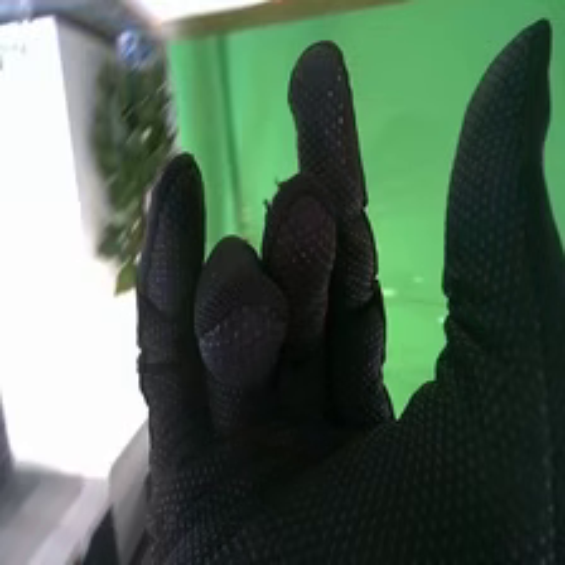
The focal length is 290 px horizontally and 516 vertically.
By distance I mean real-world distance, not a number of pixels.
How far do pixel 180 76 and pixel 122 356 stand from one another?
2326mm

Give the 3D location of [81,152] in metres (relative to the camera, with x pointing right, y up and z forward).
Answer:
(-1.815, 0.644, 2.523)

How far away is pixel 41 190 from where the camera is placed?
7.944ft

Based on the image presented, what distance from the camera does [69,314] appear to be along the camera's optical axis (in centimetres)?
258.2

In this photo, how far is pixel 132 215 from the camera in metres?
2.766

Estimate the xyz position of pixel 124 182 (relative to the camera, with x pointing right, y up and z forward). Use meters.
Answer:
(-1.508, 0.518, 2.664)

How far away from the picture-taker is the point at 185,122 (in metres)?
1.256

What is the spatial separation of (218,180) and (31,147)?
214.8 cm

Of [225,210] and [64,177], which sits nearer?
[225,210]

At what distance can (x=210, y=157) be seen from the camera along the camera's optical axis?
128.2 cm

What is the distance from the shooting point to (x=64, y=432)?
9.040 ft

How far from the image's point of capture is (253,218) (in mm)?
1304

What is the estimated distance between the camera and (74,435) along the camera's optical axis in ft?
9.008

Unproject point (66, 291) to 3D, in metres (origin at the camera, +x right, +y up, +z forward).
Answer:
(-1.976, -0.054, 2.556)

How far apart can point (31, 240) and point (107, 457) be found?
1.292 metres

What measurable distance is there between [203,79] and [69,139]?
193.5cm

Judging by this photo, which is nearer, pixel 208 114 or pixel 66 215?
pixel 208 114

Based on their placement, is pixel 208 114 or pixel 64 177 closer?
pixel 208 114

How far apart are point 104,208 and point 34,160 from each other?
21.29 inches

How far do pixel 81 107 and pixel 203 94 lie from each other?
6.452 feet

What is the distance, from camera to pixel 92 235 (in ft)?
8.600
